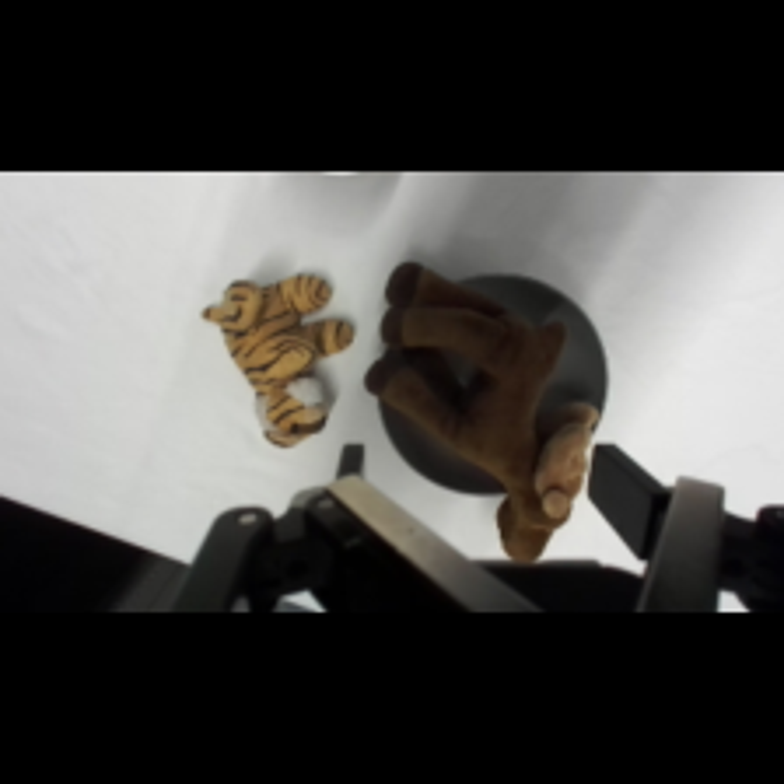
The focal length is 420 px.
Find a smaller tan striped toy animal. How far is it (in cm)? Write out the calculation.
Location: (264, 334)
Endpoints: (261, 289), (328, 416)
Size in pixels = √((328 - 261)² + (416 - 289)²) = 144 px
Physical size ≈ 11.3 cm
Depth = focal length · physical size / size in pixels = 420 · 11.3 / 144 = 33.0 cm
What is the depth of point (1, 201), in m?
0.339
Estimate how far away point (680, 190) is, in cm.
34.5
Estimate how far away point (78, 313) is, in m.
0.363
